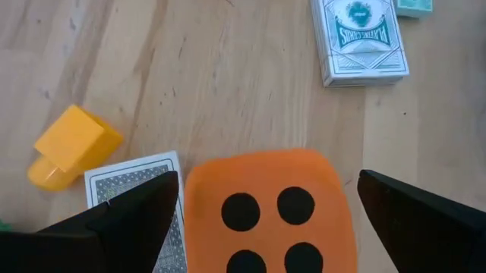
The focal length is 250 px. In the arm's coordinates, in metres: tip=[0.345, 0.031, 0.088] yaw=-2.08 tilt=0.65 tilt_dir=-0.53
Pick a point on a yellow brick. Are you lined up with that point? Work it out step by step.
Yellow brick: pixel (70, 144)
Where the gripper would land if it went straight down: (255, 192)
Gap right in the image ≈ -0.124 m
Gap up in the image ≈ 0.028 m
Image right, in the arm's axes = (cos(yaw), sin(yaw)) = (cos(-2.08), sin(-2.08)) = (-0.487, -0.873)
Image up, in the arm's axes = (-sin(yaw), cos(yaw)) = (0.873, -0.487)
Move = gap right * image right + gap up * image up = -0.124 * (-0.487, -0.873) + 0.028 * (0.873, -0.487) = (0.085, 0.095) m
New position = tip + move = (0.345, 0.031) + (0.085, 0.095) = (0.430, 0.126) m
Length of the move = sqrt(0.085^2 + 0.095^2) = 0.127 m
Lined up (within 0.02 m)? 0.127 >= 0.02, so no
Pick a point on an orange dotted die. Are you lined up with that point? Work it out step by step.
Orange dotted die: pixel (270, 208)
Where the gripper would land if it went straight down: (255, 192)
Gap right in the image ≈ 0.001 m
Gap up in the image ≈ -0.013 m
Image right, in the arm's axes = (cos(yaw), sin(yaw)) = (cos(-2.08), sin(-2.08)) = (-0.487, -0.873)
Image up, in the arm's axes = (-sin(yaw), cos(yaw)) = (0.873, -0.487)
Move = gap right * image right + gap up * image up = 0.001 * (-0.487, -0.873) + (-0.013) * (0.873, -0.487) = (-0.012, 0.005) m
New position = tip + move = (0.345, 0.031) + (-0.012, 0.005) = (0.333, 0.036) m
Length of the move = sqrt((-0.012)^2 + 0.005^2) = 0.013 m
Lined up (within 0.02 m)? 0.013 < 0.02, so yes
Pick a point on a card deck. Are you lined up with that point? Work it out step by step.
Card deck: pixel (118, 183)
Where the gripper would land if it went straight down: (255, 192)
Gap right in the image ≈ -0.096 m
Gap up in the image ≈ 0.005 m
Image right, in the arm's axes = (cos(yaw), sin(yaw)) = (cos(-2.08), sin(-2.08)) = (-0.487, -0.873)
Image up, in the arm's axes = (-sin(yaw), cos(yaw)) = (0.873, -0.487)
Move = gap right * image right + gap up * image up = -0.096 * (-0.487, -0.873) + 0.005 * (0.873, -0.487) = (0.051, 0.081) m
New position = tip + move = (0.345, 0.031) + (0.051, 0.081) = (0.396, 0.112) m
Length of the move = sqrt(0.051^2 + 0.081^2) = 0.096 m
Lined up (within 0.02 m)? 0.096 >= 0.02, so no
